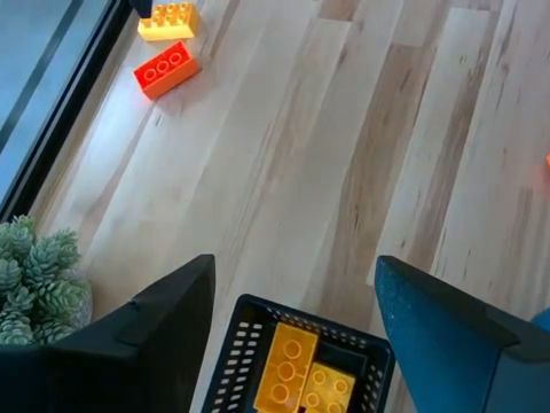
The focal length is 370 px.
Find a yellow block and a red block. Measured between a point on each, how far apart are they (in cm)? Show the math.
Yellow block: pixel (172, 23), depth ≈ 41.4 cm
Red block: pixel (172, 67), depth ≈ 40.0 cm
Gap in the image plane ≈ 5.5 cm
Depth gap = 41.4 - 40.0 = 1.4 cm
Distance = sqrt(gap in the image plane^2 + depth gap^2) = sqrt(5.5^2 + 1.4^2) = 5.7 cm
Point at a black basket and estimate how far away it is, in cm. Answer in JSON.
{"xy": [343, 350], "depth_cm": 28.7}
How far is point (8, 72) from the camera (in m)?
1.82
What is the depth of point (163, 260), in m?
0.35
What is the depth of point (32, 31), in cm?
186.5
